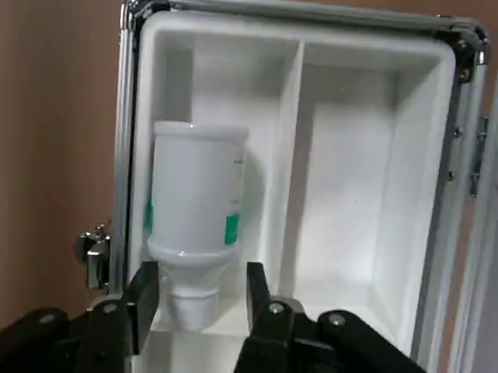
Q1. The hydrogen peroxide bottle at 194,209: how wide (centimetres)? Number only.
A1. 4

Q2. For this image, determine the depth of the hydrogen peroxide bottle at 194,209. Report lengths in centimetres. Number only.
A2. 15

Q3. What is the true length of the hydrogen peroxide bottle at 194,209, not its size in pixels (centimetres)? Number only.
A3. 10

